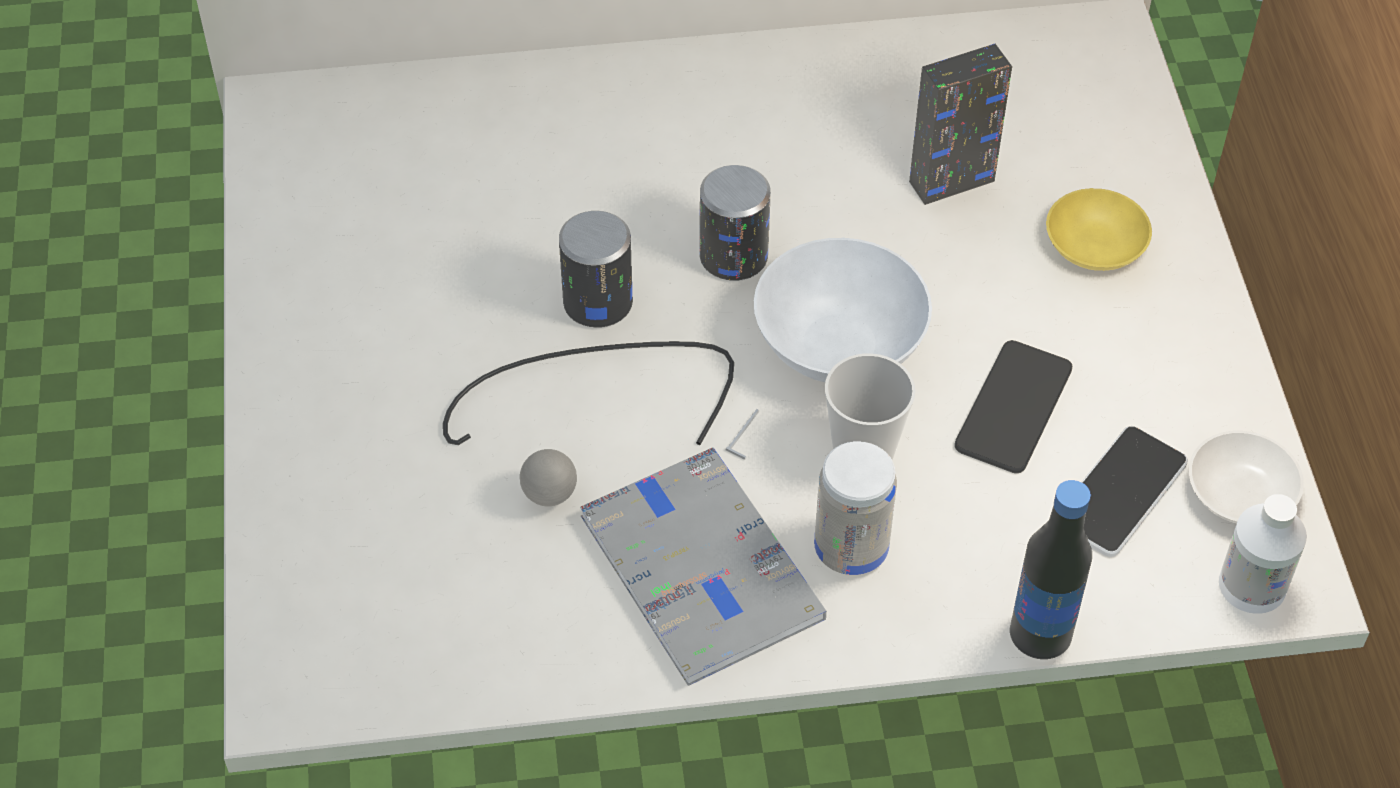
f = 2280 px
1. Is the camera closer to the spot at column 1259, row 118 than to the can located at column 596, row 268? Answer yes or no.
No
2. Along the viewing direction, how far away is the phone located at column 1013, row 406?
2.3 m
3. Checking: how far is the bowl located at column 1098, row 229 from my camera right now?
2.5 m
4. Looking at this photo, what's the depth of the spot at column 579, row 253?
2.3 m
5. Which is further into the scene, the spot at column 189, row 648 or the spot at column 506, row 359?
The spot at column 189, row 648
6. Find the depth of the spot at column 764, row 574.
2.2 m
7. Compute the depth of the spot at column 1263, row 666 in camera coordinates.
3.0 m
